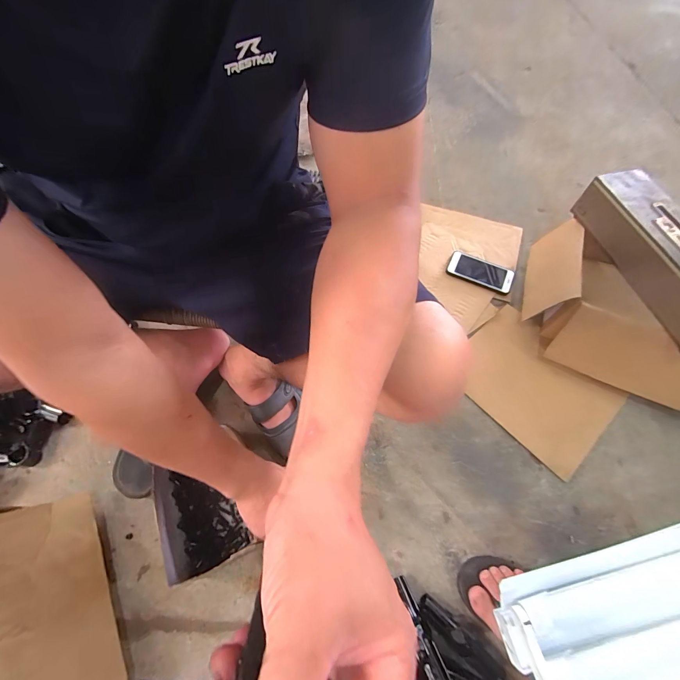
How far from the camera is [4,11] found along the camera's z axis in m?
0.152

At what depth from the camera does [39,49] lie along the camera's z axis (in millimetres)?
164

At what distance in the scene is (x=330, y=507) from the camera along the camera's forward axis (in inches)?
6.59

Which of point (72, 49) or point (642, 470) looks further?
point (642, 470)

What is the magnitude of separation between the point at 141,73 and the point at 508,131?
4.536 feet

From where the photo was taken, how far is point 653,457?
24.06 inches

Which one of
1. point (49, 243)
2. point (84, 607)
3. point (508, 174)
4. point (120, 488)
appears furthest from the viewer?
point (508, 174)

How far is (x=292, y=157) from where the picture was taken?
43.3 centimetres

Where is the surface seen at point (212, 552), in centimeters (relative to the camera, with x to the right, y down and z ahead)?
(-21.1, 35.2, 51.5)

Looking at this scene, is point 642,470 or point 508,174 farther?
point 508,174

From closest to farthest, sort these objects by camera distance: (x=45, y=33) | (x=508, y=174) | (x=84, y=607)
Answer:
(x=45, y=33)
(x=84, y=607)
(x=508, y=174)

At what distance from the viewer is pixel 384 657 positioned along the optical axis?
145 mm

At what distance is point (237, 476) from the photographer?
394 mm

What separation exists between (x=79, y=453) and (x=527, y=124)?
5.568 feet

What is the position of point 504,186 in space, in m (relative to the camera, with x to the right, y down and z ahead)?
(0.538, -0.504, 1.021)

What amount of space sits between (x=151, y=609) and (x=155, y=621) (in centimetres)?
1.8

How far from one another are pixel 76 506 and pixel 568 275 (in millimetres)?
1027

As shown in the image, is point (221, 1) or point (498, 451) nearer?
point (221, 1)

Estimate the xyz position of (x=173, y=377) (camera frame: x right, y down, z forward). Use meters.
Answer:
(-0.181, 0.041, 0.339)

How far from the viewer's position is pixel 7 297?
22.7 cm

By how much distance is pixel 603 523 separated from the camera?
0.556 metres

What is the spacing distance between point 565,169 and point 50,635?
64.09 inches

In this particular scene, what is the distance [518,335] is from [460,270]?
217 millimetres
